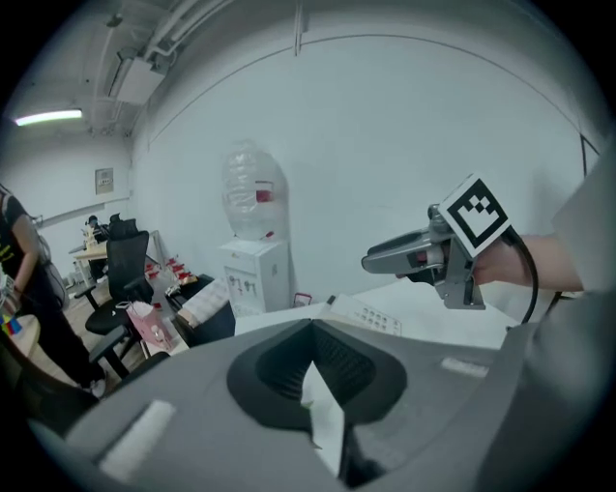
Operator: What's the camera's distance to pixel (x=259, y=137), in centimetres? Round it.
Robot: 76 cm
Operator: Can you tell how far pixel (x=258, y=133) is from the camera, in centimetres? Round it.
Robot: 75 cm
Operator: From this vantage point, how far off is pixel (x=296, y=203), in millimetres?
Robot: 802 mm
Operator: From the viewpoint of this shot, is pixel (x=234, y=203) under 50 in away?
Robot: yes
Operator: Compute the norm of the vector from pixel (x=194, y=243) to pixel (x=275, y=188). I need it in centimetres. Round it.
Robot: 117 cm
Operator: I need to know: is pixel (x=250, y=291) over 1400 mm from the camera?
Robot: no
